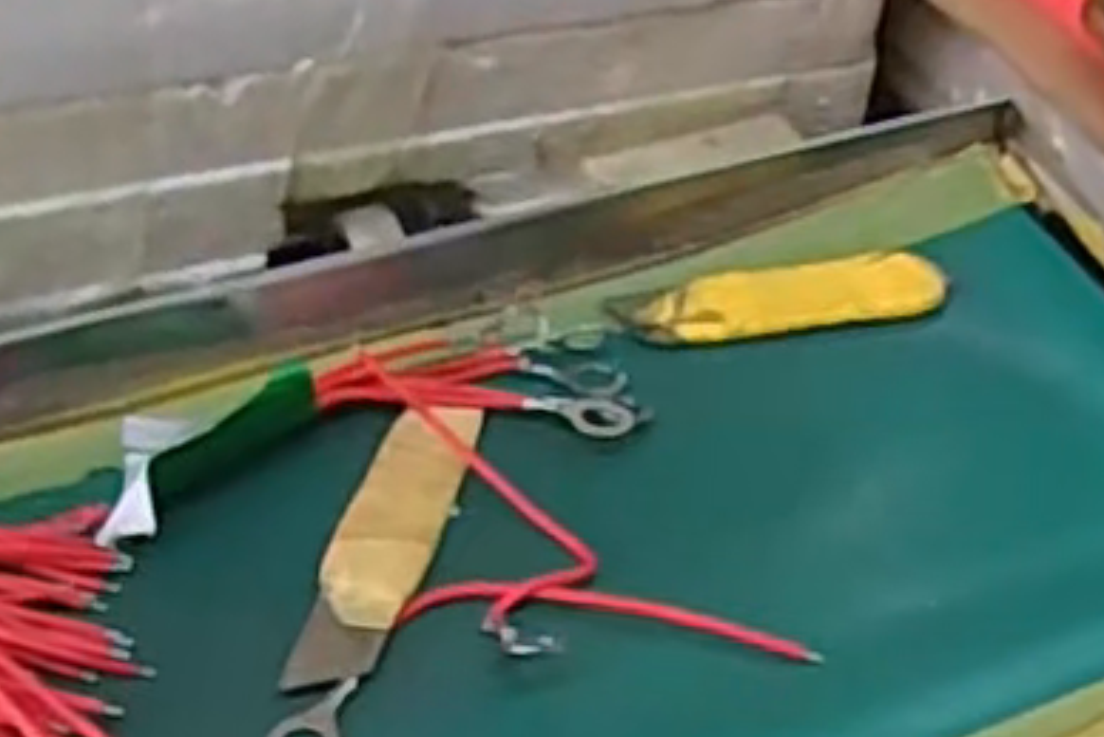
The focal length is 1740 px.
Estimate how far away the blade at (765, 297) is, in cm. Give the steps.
Edges: (621, 320), (946, 278)
Actual size ≈ 9.0 cm
Size in pixels = √((946 − 621)² + (320 − 278)²) = 328 px
Depth = focal length × actual size ÷ size in pixels = 1740 × 9.0 ÷ 328 = 47.7 cm
